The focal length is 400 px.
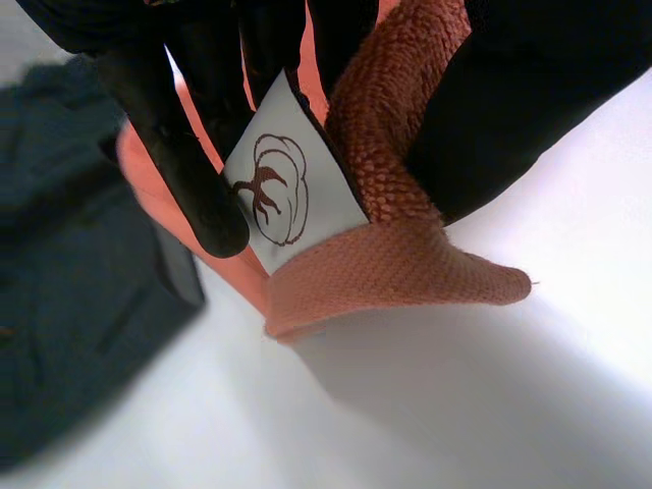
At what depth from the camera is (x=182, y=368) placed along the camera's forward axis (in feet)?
0.851

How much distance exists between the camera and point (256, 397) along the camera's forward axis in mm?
243

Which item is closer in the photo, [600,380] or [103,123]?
[600,380]

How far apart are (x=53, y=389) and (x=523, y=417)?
29.7cm

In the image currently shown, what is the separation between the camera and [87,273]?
30.2cm

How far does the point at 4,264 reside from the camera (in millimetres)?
312

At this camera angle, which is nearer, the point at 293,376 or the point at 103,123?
the point at 293,376

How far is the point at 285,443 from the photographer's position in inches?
9.03

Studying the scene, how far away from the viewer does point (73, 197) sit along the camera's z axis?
308 mm

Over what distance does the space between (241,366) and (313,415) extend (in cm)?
5.5

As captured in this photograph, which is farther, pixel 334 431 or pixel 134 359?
pixel 134 359

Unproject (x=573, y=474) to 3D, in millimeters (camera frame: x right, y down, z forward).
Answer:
(123, 113, 198)

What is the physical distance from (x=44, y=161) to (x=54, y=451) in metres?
0.205

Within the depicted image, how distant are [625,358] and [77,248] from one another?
0.373 meters

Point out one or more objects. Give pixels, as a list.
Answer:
- white label (276, 189)

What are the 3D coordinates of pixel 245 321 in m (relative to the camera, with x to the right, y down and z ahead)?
(-0.054, 0.048, 0.263)

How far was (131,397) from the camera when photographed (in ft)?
0.847

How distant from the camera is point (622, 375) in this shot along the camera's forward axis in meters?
0.208
